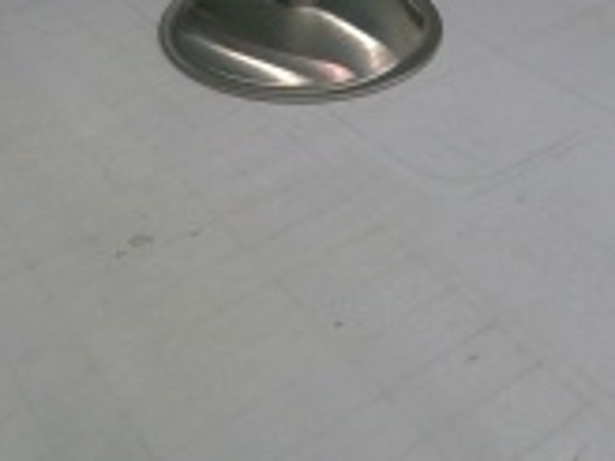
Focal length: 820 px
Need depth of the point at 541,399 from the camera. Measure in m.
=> Measured from the camera, the point at 541,399 is 0.260 meters away.
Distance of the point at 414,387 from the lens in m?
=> Along the camera's viewing axis, the point at 414,387 is 0.262 meters out.
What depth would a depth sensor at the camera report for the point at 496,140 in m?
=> Measured from the camera, the point at 496,140 is 0.359 meters away.
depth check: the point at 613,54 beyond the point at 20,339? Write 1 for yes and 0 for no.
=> 1
